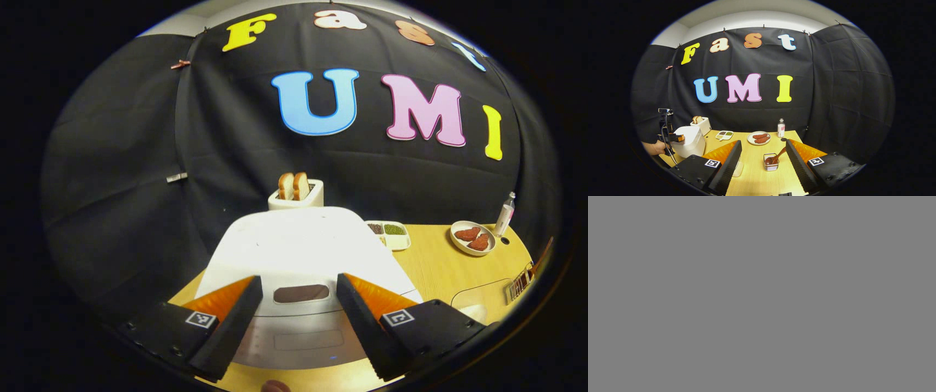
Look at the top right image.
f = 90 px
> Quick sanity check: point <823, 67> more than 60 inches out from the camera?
No.
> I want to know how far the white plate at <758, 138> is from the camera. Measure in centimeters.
About 68.3 centimeters.
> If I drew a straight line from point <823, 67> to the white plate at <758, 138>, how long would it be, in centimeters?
About 104.0 centimeters.
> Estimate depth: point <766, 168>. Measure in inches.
About 12.7 inches.
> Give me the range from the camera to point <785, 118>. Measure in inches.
About 36.6 inches.
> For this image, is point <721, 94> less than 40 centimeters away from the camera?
No.
